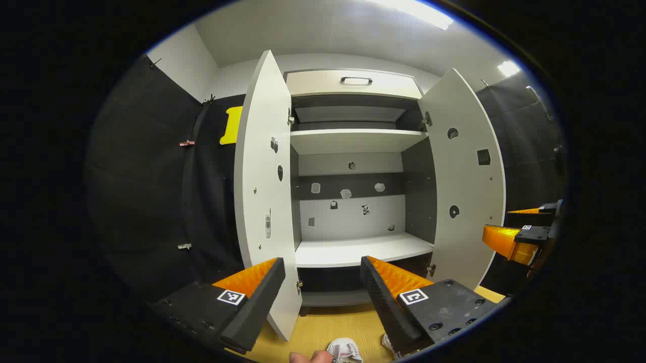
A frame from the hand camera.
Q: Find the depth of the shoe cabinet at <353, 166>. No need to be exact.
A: Its depth is about 74 centimetres.
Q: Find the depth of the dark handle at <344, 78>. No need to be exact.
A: Its depth is about 48 centimetres.
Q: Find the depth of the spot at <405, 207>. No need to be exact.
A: Its depth is about 70 centimetres.
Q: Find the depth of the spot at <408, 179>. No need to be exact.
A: Its depth is about 67 centimetres.
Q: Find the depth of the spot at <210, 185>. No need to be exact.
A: Its depth is about 83 centimetres.
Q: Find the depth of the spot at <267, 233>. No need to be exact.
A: Its depth is about 26 centimetres.
